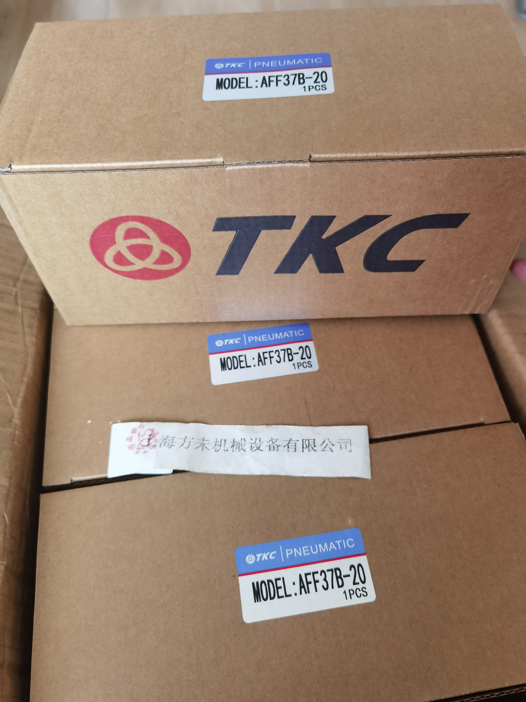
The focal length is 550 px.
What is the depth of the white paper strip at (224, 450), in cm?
41.3
